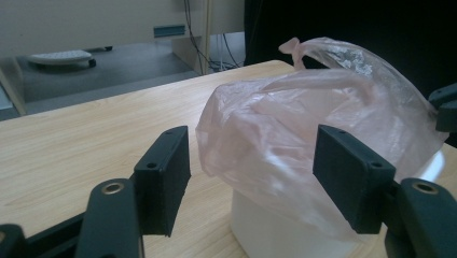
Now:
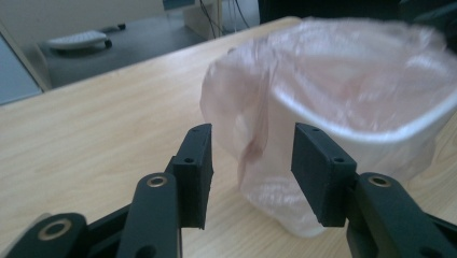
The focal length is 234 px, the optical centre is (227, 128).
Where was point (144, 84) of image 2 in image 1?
[134, 114]
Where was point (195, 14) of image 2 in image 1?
[183, 43]
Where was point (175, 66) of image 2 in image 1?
[166, 98]
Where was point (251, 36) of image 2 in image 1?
[241, 73]
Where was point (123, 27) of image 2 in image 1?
[110, 48]
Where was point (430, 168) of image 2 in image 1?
hidden
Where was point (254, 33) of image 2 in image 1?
[244, 72]
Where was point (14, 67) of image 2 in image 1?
out of view
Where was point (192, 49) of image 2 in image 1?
[183, 83]
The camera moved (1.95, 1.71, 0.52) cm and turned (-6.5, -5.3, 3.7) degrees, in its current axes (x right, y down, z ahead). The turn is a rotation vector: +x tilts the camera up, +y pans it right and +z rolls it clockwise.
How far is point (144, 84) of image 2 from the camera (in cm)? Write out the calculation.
In image 1: (134, 114)
Lens distortion: small
With the camera's turn undone = (134, 114) rotated by (6.5, 5.3, -3.7) degrees = (156, 93)
Disparity in x = 156 - 144 = 12 px
Pixels from centre = 156 - 227 = -71 px
Depth = (focal length * move right - pixels from centre * move ahead) / disparity = (234 * 1.95 - (-71) * 0.52) / 12 = (456.3 - (-36.92)) / 12 = 493.22 / 12 = 41.1 cm
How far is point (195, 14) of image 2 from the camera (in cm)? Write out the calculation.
In image 1: (183, 43)
Lens distortion: small
With the camera's turn undone = (183, 43) rotated by (6.5, 5.3, -3.7) degrees = (197, 16)
Disparity in x = 197 - 195 = 2 px, too small to triangulate
Depth: about 185.5 cm
